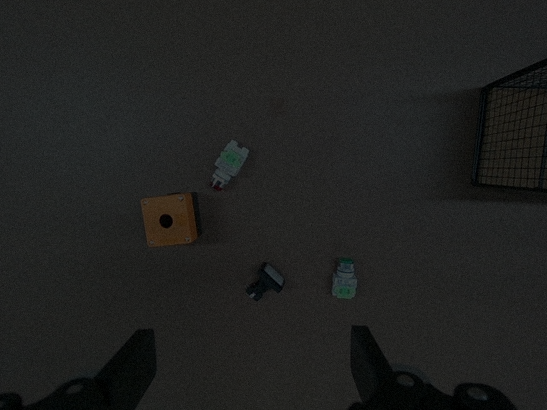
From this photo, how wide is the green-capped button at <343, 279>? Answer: 38 mm
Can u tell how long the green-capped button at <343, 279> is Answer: 68 mm
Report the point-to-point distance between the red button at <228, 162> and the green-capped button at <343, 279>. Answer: 269 mm
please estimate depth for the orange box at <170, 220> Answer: 522 mm
